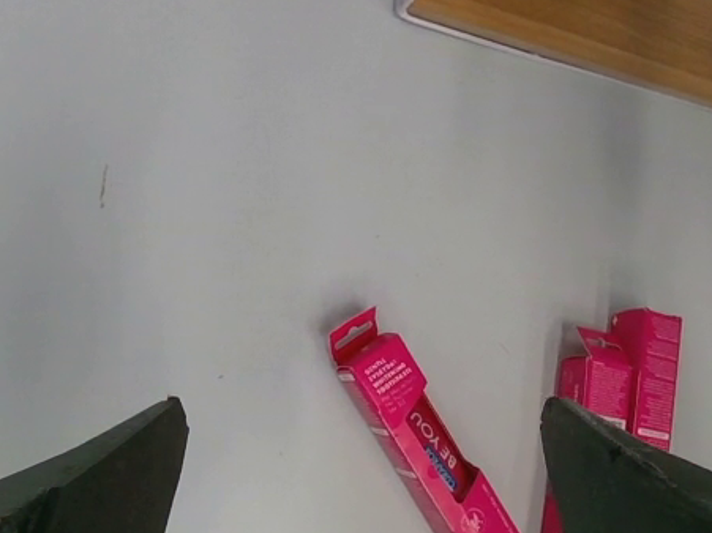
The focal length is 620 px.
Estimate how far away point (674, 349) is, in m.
0.427
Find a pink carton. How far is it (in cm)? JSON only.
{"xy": [379, 371], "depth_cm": 35.0}
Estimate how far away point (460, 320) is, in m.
0.410
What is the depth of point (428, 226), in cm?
40.8
